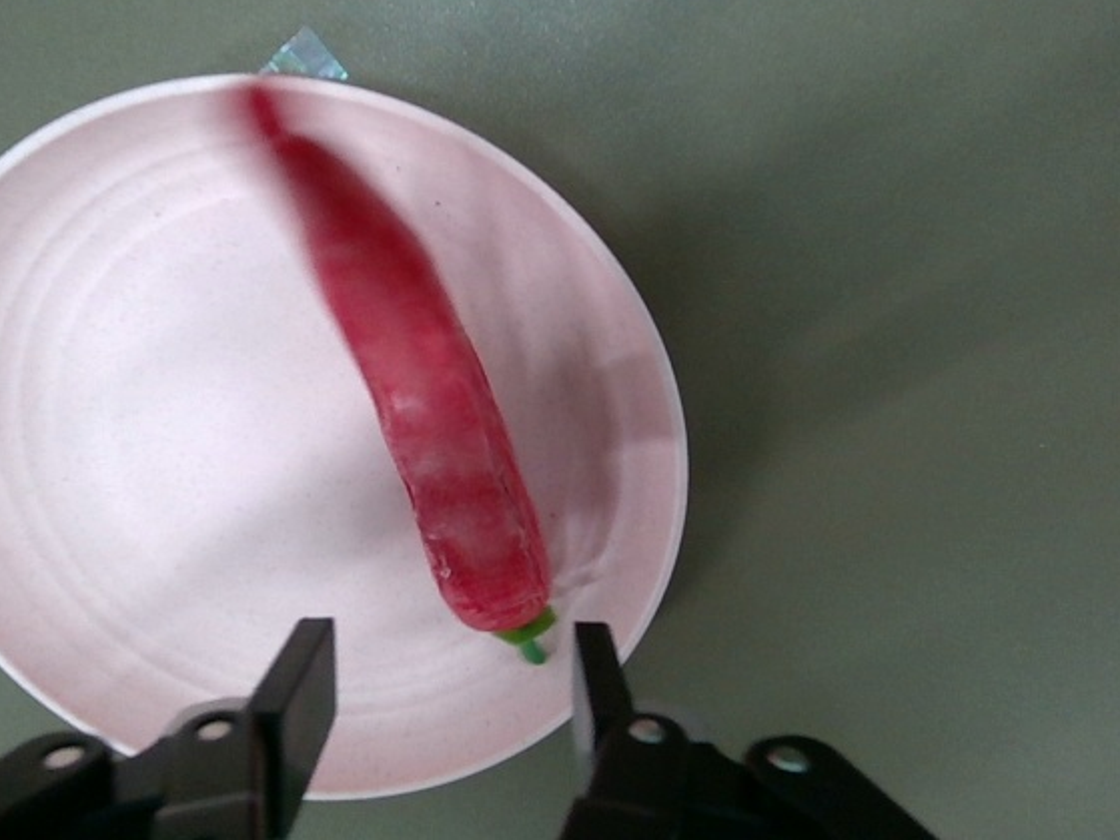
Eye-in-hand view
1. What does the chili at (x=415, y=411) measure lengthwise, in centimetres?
about 15.3 cm
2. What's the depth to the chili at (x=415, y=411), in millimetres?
about 179 mm
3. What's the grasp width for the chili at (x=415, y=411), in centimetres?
about 2.7 cm
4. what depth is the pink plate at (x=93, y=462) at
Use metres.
about 0.211 m
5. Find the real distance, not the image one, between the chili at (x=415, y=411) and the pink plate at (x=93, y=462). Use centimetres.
about 9.8 cm
